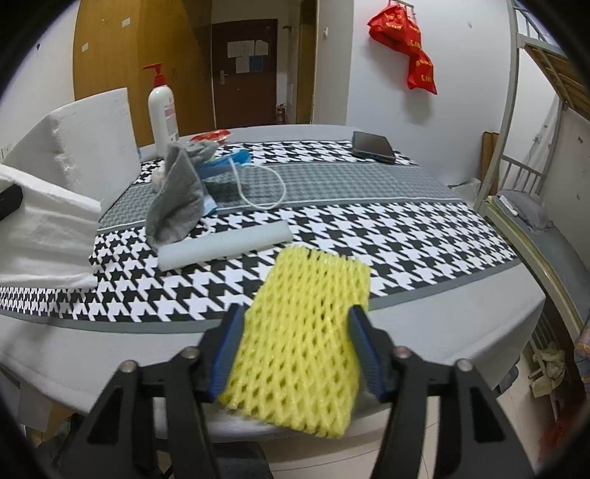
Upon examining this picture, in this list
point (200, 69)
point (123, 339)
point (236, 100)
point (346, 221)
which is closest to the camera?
point (123, 339)

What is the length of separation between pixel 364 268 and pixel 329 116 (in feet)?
5.358

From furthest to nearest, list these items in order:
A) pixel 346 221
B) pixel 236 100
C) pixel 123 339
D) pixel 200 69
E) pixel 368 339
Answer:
pixel 236 100 → pixel 200 69 → pixel 346 221 → pixel 123 339 → pixel 368 339

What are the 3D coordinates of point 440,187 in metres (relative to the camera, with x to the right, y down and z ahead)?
(0.225, -0.099, 0.289)

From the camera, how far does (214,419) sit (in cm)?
8.5

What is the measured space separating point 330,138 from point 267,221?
0.319m

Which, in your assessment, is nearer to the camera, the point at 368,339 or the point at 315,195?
the point at 368,339

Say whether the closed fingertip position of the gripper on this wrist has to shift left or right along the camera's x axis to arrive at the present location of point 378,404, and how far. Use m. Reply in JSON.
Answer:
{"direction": "right", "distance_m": 0.042}

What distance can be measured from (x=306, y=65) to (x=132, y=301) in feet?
9.486

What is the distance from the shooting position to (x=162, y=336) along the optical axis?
0.384 ft

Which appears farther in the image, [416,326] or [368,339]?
[416,326]

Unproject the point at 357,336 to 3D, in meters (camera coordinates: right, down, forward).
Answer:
(0.028, 0.039, 0.096)

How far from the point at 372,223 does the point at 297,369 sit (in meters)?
0.157

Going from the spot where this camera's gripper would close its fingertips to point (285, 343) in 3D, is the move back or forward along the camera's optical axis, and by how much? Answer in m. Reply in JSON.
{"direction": "back", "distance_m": 0.022}

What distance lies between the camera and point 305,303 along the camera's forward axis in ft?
0.414

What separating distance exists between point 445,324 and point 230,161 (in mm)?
231

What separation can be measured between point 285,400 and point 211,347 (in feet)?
0.135

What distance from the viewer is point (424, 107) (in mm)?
1129

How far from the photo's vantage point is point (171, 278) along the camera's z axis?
0.152 metres

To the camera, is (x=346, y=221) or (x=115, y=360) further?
(x=346, y=221)

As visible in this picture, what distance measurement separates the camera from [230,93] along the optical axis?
9.587 feet

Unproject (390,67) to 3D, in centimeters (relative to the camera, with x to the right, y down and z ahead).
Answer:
(57.7, -111.3, 93.7)

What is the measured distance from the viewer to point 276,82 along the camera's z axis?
9.606 ft

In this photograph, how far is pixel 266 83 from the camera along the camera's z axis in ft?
9.584

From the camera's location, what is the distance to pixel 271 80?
2890 millimetres

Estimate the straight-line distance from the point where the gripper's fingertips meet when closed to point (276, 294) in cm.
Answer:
1.7

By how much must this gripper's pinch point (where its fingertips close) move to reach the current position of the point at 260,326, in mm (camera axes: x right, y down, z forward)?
(-19, 3, -15)
